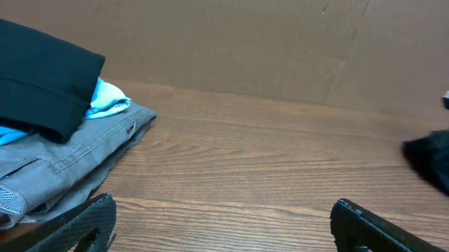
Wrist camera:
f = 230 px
**Out of the black fabric located at 50,69 and the grey garment located at 44,165, which is closer to the end effector? Return JSON.**
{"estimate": "grey garment"}

